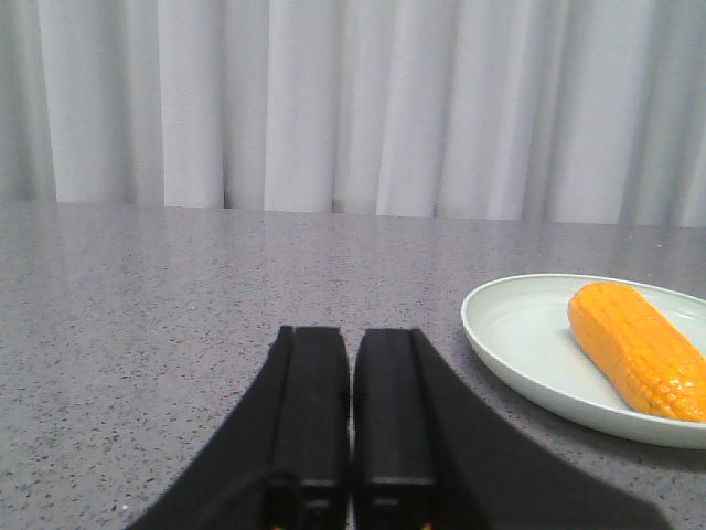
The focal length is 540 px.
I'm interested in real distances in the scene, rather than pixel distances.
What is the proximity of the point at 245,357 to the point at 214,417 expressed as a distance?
0.207 ft

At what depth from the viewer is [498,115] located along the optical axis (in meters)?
0.684

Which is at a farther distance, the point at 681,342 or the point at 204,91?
the point at 204,91

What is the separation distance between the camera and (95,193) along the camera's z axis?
0.741 m

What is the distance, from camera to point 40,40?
2.222 ft

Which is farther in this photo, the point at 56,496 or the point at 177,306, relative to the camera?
the point at 177,306

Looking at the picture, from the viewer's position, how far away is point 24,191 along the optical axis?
75.2 cm

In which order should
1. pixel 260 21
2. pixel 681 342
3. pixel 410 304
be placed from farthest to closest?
pixel 260 21, pixel 410 304, pixel 681 342

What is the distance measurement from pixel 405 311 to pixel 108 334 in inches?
8.31

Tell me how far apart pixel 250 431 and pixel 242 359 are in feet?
0.891

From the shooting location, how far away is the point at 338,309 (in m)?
0.417

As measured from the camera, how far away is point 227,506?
2.50 inches

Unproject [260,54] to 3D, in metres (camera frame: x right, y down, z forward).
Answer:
(-0.119, -0.237, 0.695)

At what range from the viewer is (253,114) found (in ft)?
2.362

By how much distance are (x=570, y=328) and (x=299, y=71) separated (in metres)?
0.465

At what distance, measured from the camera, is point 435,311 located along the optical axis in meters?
0.417

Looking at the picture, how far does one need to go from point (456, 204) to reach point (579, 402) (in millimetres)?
489

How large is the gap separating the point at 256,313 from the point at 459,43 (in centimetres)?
44.9

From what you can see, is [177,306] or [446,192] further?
[446,192]

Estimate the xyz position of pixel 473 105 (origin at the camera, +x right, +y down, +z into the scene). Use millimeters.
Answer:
(152, -171, 688)

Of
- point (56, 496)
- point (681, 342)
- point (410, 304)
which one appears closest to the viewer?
point (56, 496)

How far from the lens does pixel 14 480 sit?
0.233 meters

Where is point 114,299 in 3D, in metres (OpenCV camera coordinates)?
(-0.187, 0.046, 0.424)
